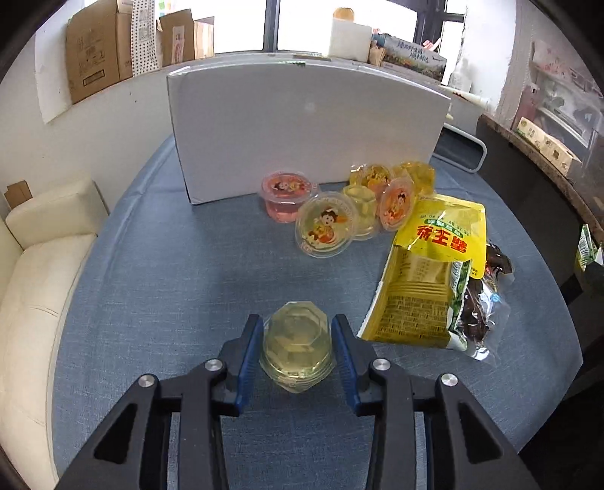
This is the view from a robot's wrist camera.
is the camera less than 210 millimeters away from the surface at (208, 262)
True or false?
True.
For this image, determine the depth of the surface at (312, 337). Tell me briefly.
Its depth is about 110 millimeters.
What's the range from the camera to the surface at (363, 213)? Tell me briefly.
174 millimeters or so.
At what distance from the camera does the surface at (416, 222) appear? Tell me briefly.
That's 182 millimeters.
